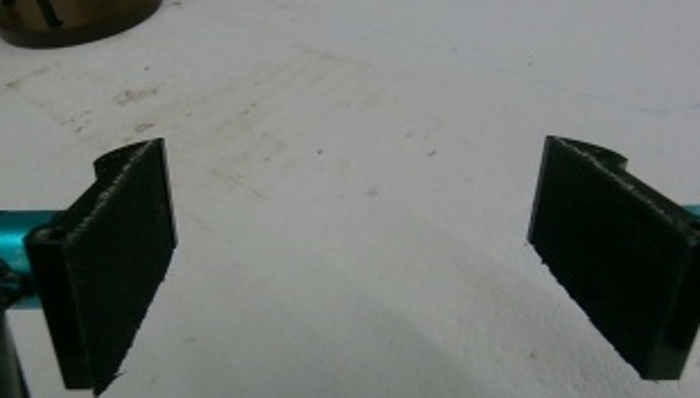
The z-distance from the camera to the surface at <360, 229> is 169 millimeters.
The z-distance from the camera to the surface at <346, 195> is 180 millimeters.
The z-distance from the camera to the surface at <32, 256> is 64 millimeters.
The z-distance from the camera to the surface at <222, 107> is 225 millimeters.
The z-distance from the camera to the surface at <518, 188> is 181 millimeters.
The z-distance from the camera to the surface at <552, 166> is 104 millimeters.
